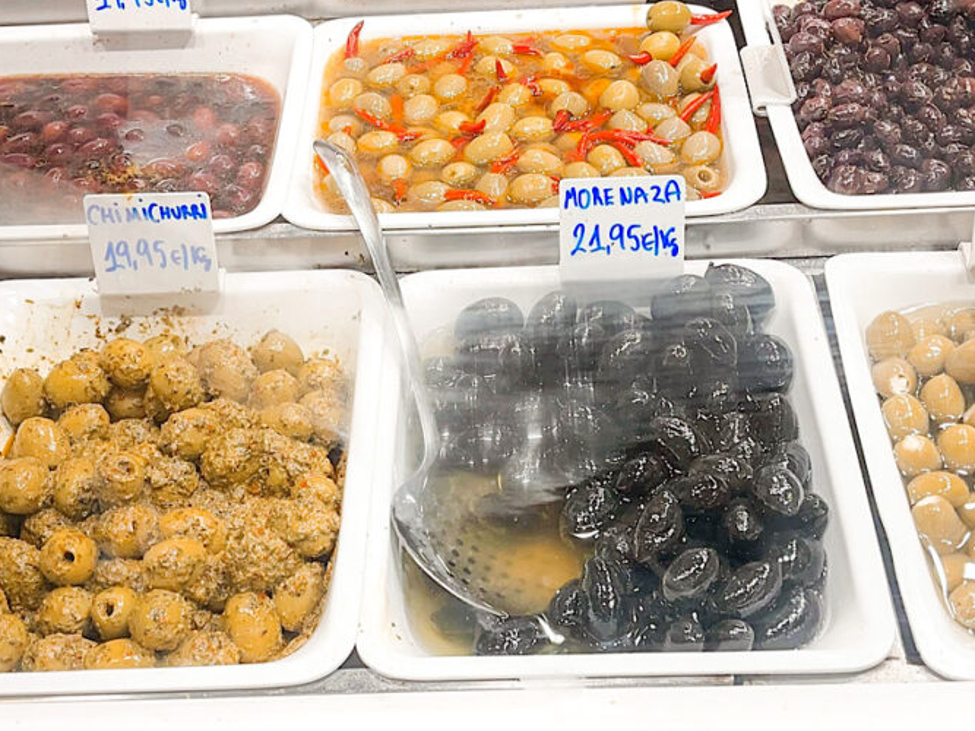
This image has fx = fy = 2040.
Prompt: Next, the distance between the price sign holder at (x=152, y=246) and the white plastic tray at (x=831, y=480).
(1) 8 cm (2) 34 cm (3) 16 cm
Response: 2

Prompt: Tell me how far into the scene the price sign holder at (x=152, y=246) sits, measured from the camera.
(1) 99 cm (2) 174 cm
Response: 1

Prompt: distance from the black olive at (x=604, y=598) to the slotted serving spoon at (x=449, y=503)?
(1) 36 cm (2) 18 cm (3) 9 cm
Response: 3

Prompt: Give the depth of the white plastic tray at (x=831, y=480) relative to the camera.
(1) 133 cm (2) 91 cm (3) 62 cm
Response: 2

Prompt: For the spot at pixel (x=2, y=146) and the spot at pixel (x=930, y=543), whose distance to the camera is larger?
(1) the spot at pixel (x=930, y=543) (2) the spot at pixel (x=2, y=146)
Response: 2

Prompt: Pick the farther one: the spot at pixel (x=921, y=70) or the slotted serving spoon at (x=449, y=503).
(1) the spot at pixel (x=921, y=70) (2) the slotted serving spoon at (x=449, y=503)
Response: 1

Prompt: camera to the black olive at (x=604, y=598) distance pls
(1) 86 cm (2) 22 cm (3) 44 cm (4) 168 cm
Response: 1

